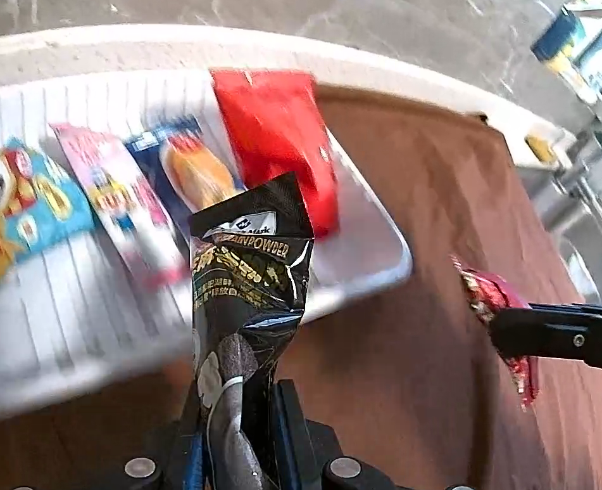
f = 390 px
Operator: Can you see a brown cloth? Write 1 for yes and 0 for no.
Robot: 1
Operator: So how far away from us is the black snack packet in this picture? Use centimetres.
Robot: 10.7 cm.
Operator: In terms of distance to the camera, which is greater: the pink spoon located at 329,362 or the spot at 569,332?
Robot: Not in frame.
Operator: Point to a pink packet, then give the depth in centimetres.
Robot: 121,198, 21.2 cm
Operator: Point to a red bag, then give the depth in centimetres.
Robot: 279,141, 24.5 cm
